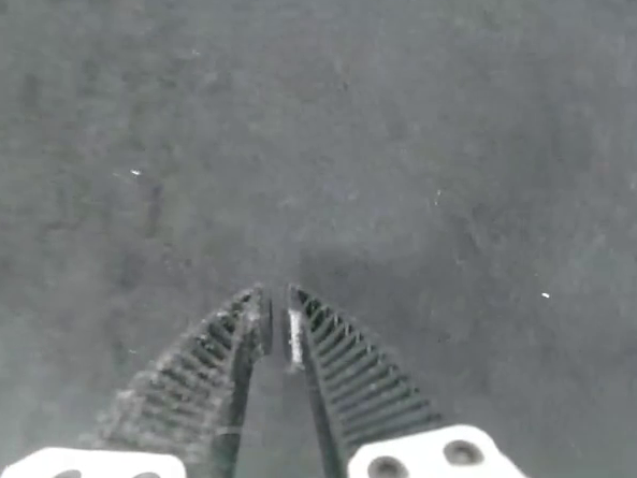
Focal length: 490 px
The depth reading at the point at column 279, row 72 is 14.7cm.
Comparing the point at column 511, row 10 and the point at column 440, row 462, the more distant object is the point at column 511, row 10.
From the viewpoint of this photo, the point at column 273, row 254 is 14.8cm away.
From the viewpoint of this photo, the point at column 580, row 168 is 16.9cm away.
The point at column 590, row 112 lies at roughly 16.9cm from the camera.
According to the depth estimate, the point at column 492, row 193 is 16.3cm from the camera.
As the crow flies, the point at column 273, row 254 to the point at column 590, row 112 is 11.9cm.
